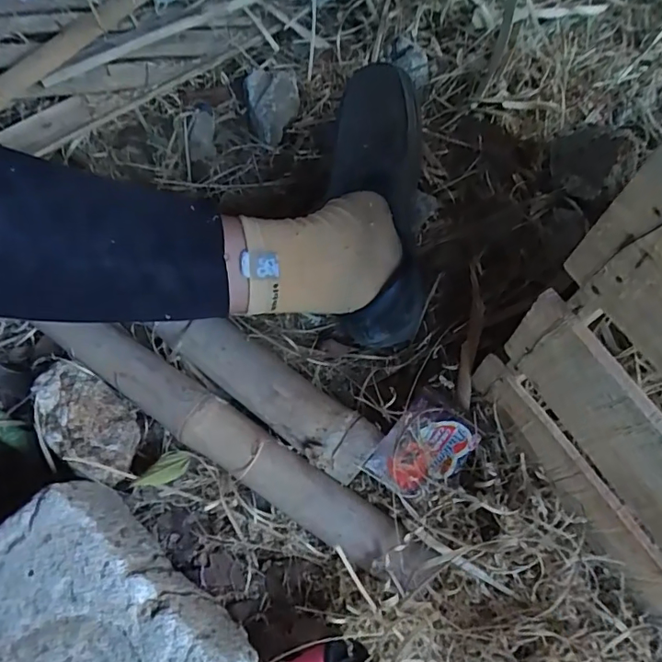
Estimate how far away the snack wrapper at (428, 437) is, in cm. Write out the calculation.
Opposite edges: (454, 409), (388, 488)
Physical size ≈ 8.7 cm
Apparent size = √((454 - 388)² + (488 - 409)²) = 103 px
Focal length ≈ 520 px
Distance from the camera = focal length × physical size / apparent size = 520 × 8.7 / 103 = 43.9 cm
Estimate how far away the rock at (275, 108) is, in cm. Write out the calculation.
Opposite edges: (272, 71), (272, 147)
Physical size ≈ 8.9 cm
Apparent size = 147 - 71 = 76 px
Distance from the camera = focal length × physical size / apparent size = 520 × 8.9 / 76 = 60.9 cm
